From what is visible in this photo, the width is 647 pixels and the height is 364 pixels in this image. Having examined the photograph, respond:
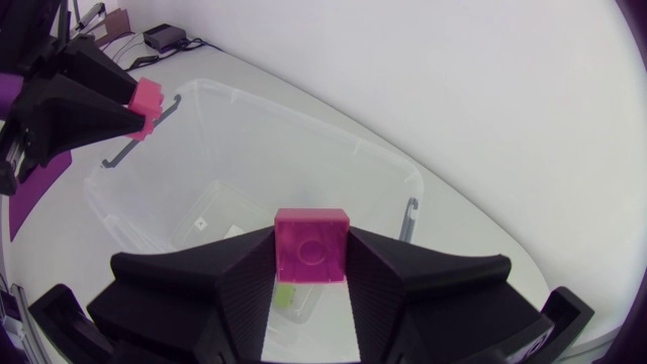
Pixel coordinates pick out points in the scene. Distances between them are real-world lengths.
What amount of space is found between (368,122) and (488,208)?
0.349 metres

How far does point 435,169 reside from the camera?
17.92 inches

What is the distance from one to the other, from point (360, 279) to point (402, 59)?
402 millimetres

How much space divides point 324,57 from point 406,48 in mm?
189

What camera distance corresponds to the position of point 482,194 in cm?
40.3

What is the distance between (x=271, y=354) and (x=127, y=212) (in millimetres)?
316

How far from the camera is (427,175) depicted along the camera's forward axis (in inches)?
17.45

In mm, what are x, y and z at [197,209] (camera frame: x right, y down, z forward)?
(-183, 62, 324)

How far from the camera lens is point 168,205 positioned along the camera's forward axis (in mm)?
317

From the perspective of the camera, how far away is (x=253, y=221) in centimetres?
33.0

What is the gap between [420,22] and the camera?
298mm

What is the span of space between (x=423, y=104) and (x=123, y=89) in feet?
1.466

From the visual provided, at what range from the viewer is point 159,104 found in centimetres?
12.4

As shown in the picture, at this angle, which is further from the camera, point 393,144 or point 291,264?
point 393,144

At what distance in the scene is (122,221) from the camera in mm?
280

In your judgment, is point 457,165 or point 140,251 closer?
point 140,251

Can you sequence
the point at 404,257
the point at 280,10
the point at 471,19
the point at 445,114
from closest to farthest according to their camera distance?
the point at 404,257
the point at 471,19
the point at 445,114
the point at 280,10

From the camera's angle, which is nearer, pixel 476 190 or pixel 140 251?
pixel 140 251

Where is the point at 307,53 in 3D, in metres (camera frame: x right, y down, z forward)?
(-0.015, -0.270, 0.481)

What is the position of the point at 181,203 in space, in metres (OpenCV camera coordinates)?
(-0.214, 0.054, 0.325)

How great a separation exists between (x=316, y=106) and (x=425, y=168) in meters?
0.279

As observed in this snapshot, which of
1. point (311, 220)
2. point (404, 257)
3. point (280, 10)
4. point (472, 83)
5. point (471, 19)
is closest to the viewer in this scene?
point (404, 257)

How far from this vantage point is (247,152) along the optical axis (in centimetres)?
27.9
